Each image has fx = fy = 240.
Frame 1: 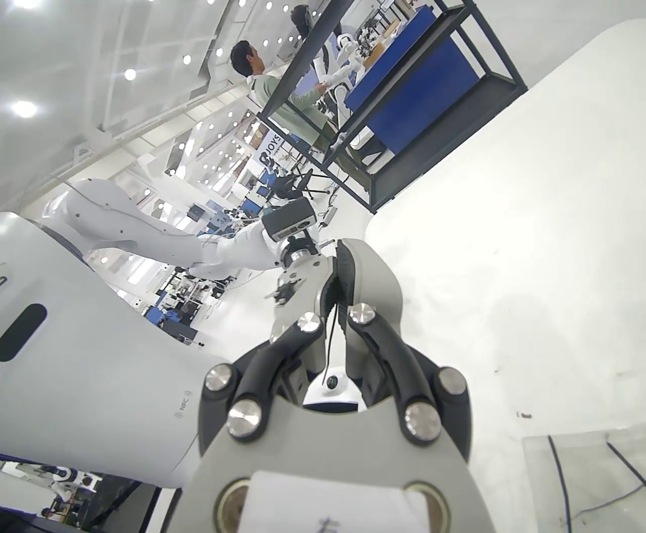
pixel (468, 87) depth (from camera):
4.1 ft
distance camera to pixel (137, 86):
12.8 ft
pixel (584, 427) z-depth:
0.5 ft
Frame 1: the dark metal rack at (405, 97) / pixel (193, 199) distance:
16.0 ft
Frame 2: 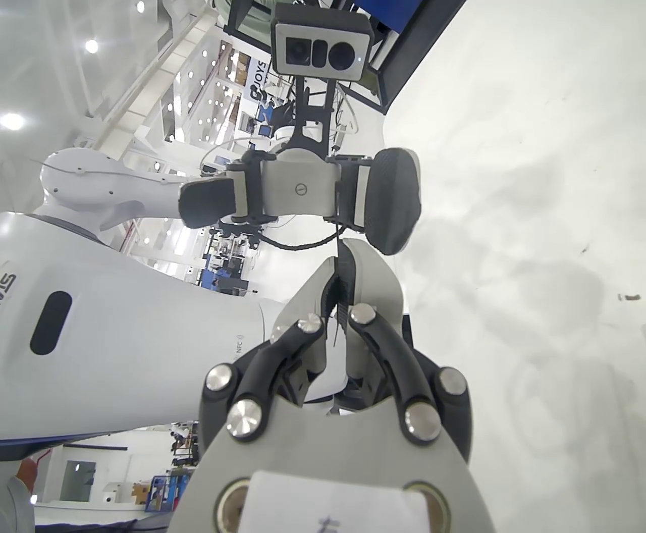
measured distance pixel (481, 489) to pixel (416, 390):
0.7 ft
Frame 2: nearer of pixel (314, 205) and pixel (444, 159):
pixel (314, 205)
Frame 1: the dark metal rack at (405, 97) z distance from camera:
4.4 ft
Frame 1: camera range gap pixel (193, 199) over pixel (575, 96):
15.2 ft
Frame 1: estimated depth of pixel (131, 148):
13.9 ft
